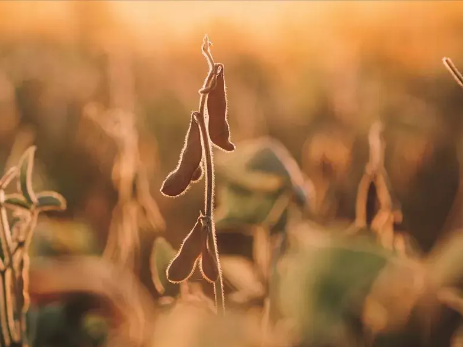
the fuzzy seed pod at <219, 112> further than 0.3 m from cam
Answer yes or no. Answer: yes
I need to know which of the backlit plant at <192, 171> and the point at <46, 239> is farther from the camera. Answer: That would be the point at <46, 239>.
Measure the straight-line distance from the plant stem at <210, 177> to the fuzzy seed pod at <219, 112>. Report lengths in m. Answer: Straight line: 0.03 m.
